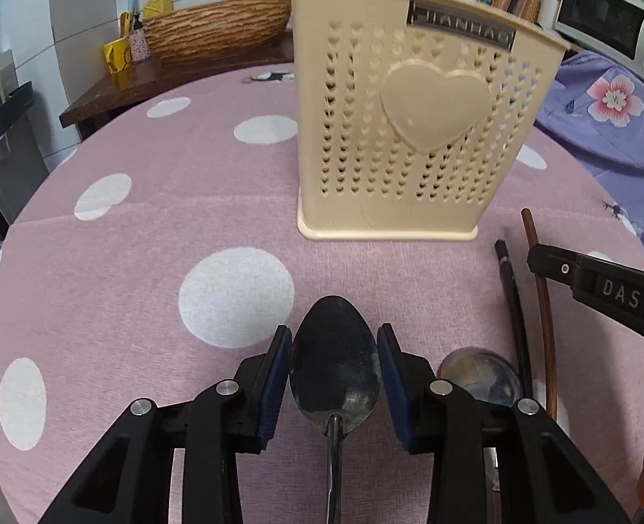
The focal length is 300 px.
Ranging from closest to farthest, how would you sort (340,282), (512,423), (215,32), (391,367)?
1. (512,423)
2. (391,367)
3. (340,282)
4. (215,32)

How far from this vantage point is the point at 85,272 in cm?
17.3

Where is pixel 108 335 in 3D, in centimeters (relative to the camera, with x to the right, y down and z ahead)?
(-13.3, 4.6, 14.6)

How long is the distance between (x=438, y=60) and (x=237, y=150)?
0.214 m

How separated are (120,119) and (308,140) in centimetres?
39.9

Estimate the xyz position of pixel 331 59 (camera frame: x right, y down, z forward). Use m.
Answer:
(0.003, -0.086, 0.105)

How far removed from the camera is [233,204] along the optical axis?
0.218 metres

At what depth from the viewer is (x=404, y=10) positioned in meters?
0.084

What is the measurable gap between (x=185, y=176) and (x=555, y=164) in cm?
45.4

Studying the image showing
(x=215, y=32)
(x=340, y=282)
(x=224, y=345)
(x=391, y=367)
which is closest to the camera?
(x=391, y=367)

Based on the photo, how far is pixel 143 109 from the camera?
14.05 inches

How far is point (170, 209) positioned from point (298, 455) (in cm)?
19.7

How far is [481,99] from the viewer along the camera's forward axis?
0.114m

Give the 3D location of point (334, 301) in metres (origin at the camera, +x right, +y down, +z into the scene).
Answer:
(0.005, 0.016, 0.120)

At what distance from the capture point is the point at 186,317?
0.159 m

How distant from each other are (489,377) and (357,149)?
140 millimetres

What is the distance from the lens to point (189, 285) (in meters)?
0.172

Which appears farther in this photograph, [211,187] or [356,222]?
[211,187]

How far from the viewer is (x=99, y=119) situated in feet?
1.630

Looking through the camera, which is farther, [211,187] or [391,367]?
[211,187]

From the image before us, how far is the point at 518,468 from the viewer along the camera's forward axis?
0.046 m

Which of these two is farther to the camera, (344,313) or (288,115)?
(288,115)

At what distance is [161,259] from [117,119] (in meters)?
0.339
